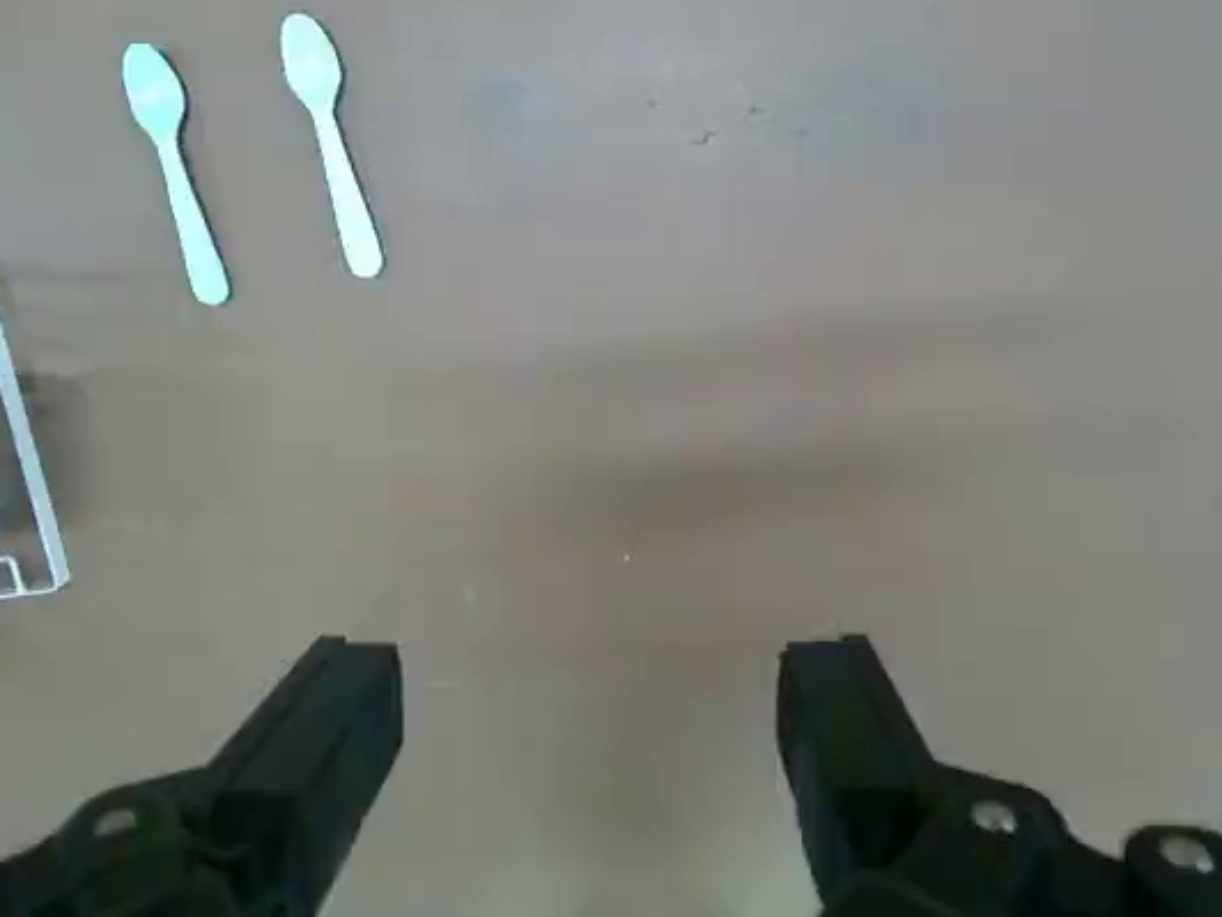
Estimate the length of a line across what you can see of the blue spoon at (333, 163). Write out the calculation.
Actual span ≈ 15.8 cm
Opposite edges: (301, 14), (358, 277)
Span in pixels = sqrt((358 - 301)^2 + (277 - 14)^2) = 269 px
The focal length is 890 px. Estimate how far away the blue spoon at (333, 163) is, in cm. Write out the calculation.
Distance from the camera = focal length * actual span / span in pixels = 890 * 15.8 / 269 = 52.3 cm
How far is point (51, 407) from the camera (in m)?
0.582
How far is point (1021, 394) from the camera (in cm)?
55.9
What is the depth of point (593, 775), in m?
0.626
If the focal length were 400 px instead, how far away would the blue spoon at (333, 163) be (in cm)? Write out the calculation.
Distance from the camera = focal length * actual span / span in pixels = 400 * 15.8 / 269 = 23.5 cm
